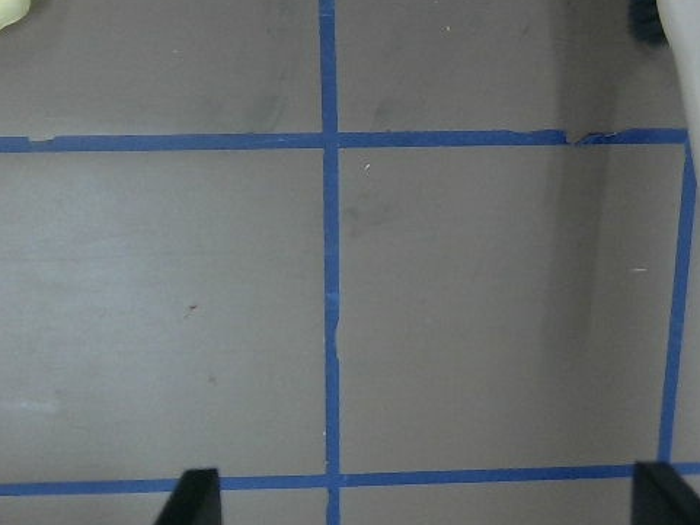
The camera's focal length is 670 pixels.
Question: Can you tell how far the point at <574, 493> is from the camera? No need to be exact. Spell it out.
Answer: Nineteen inches

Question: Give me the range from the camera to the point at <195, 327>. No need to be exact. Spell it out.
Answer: Eighteen inches

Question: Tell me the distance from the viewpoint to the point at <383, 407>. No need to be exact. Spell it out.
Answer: Nineteen inches

